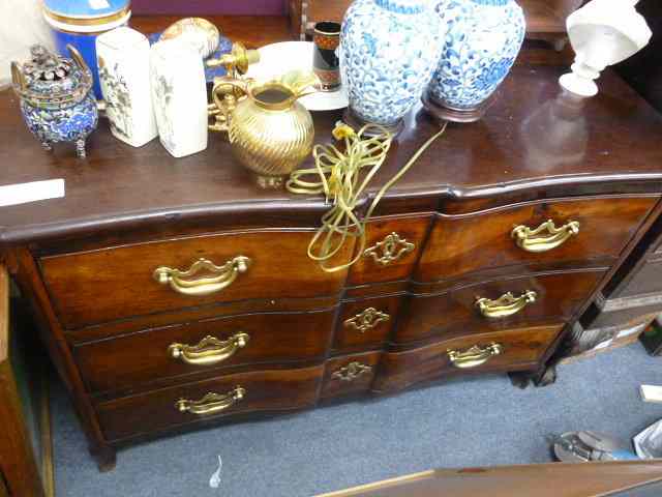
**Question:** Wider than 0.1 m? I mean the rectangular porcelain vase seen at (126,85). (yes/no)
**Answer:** No.

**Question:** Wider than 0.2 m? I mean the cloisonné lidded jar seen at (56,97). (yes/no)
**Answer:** No.

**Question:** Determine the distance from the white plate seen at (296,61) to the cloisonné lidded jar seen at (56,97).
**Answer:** As the crow flies, the white plate seen at (296,61) to the cloisonné lidded jar seen at (56,97) is 0.43 m.

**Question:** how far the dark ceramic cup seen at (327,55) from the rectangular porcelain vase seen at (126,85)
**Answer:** The distance separating the dark ceramic cup seen at (327,55) and the rectangular porcelain vase seen at (126,85) is roughly 0.34 m.

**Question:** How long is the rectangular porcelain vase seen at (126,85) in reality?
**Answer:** At full length, the rectangular porcelain vase seen at (126,85) measures close to 0.17 m.

